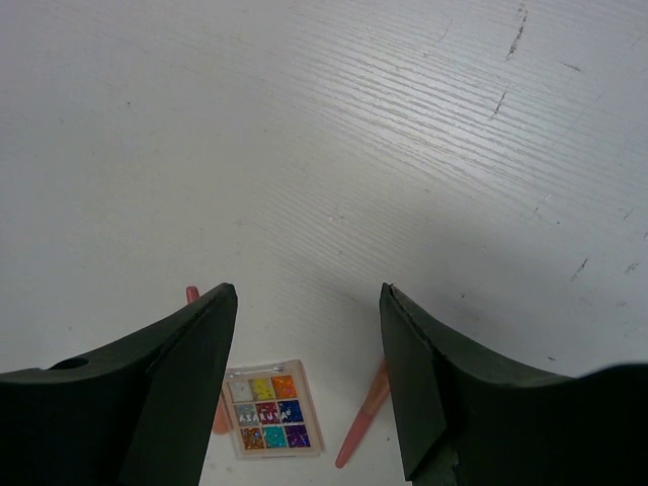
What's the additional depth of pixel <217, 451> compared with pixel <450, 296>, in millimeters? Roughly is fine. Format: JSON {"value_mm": 76}
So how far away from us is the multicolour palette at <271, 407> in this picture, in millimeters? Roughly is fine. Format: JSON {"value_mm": 294}
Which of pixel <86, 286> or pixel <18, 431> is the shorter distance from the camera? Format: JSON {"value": "pixel <18, 431>"}
